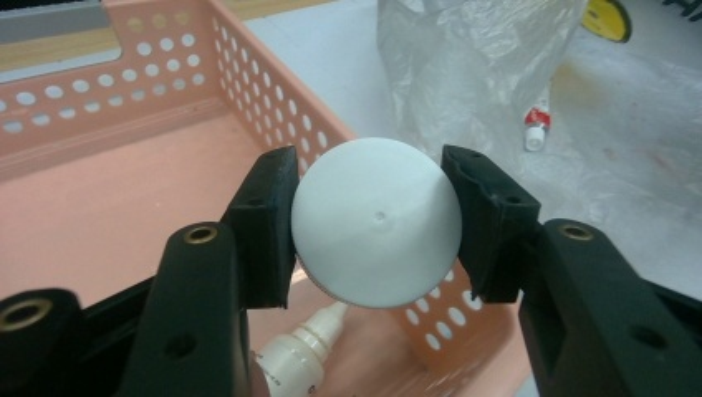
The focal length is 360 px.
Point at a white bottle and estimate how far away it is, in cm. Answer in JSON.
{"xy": [290, 359], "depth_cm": 15.5}
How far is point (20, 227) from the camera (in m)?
0.210
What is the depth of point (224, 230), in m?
0.069
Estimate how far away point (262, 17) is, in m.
0.403
